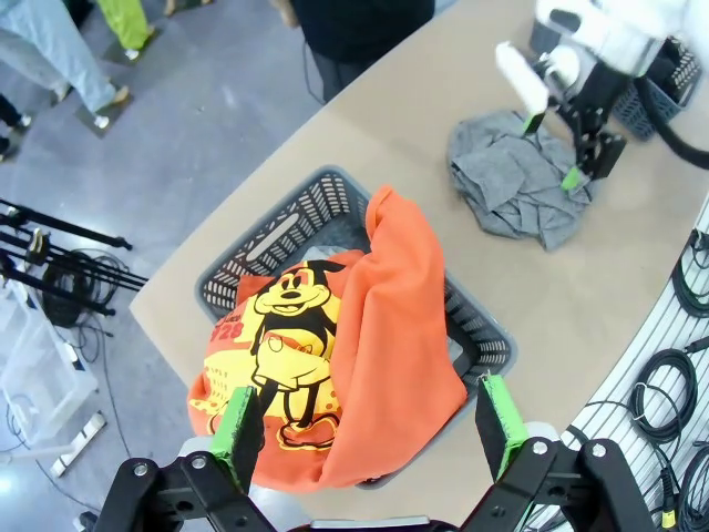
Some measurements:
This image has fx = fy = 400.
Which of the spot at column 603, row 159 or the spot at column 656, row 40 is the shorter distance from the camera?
spot at column 656, row 40
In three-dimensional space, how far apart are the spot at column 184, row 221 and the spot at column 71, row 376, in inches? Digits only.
32.8
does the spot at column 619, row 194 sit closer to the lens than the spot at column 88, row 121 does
Yes
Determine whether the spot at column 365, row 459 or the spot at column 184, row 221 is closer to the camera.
spot at column 365, row 459
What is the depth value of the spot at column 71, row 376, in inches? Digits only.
53.0
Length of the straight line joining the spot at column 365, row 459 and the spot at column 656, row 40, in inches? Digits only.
18.0
